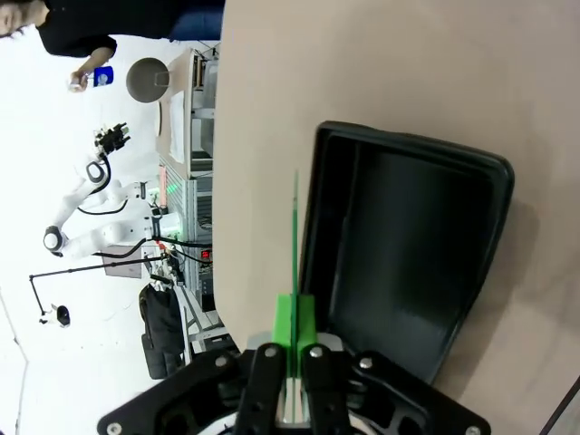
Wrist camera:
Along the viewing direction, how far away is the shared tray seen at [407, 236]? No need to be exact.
roughly 193 mm

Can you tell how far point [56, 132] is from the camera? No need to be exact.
roughly 2104 mm

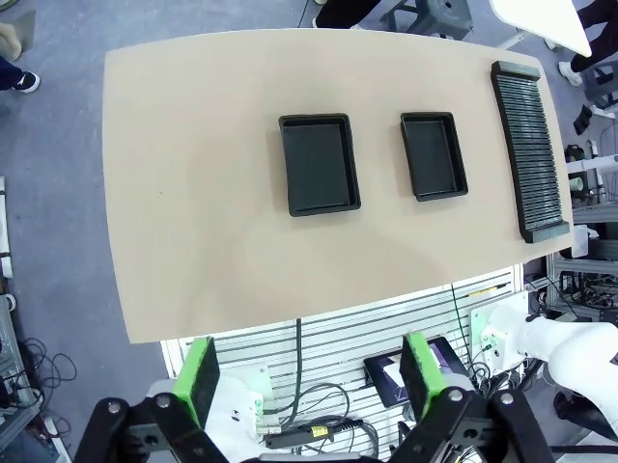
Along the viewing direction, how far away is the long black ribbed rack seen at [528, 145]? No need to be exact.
roughly 772 mm

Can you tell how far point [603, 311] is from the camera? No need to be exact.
roughly 1358 mm

